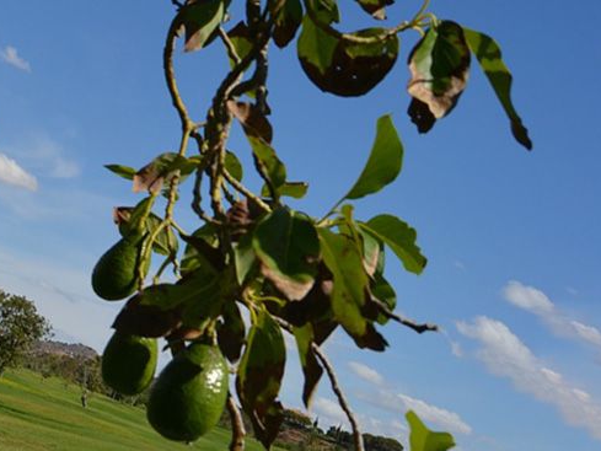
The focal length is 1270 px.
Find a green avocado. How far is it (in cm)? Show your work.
Location: (189, 393)
Opposite edges: (166, 438), (214, 347)
Apparent size = sqrt((214 - 166)**2 + (438 - 347)**2) = 103 px
Actual size ~ 11.0 cm
Distance = focal length * actual size / apparent size = 1270 * 11.0 / 103 = 135.6 cm
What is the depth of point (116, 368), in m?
1.465
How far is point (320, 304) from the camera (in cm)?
119.6
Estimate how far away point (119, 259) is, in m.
1.514
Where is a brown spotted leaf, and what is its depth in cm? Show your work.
Location: (438, 73)
Opposite edges: (422, 132), (451, 21)
Apparent size = sqrt((451 - 422)**2 + (132 - 21)**2) = 115 px
Actual size ~ 11.1 cm
Distance = focal length * actual size / apparent size = 1270 * 11.1 / 115 = 122.6 cm
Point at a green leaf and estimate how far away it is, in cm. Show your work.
Location: (498, 79)
Opposite edges: (473, 30), (530, 149)
Apparent size = sqrt((530 - 473)**2 + (149 - 30)**2) = 132 px
Actual size ~ 12.8 cm
Distance = focal length * actual size / apparent size = 1270 * 12.8 / 132 = 123.2 cm
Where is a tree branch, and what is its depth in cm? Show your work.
Location: (403, 318)
Opposite edges: (370, 301), (436, 331)
Apparent size = sqrt((436 - 370)**2 + (331 - 301)**2) = 72 px
Actual size ~ 6.5 cm
Distance = focal length * actual size / apparent size = 1270 * 6.5 / 72 = 114.7 cm
